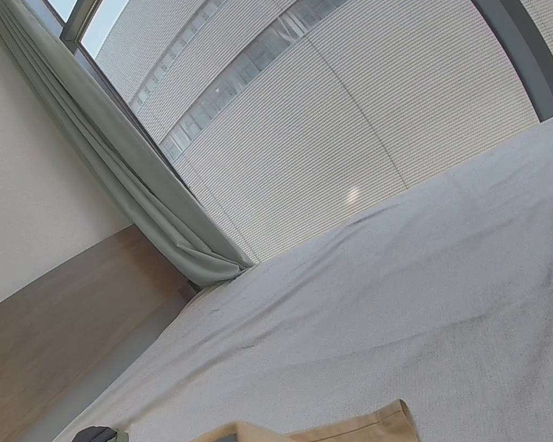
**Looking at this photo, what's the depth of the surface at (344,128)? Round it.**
about 100 cm

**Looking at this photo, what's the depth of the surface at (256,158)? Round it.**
about 114 cm

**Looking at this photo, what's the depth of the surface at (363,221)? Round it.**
about 82 cm

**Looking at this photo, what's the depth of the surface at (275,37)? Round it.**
about 100 cm

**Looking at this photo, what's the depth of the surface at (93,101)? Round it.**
about 108 cm

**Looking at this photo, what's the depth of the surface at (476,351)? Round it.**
about 21 cm

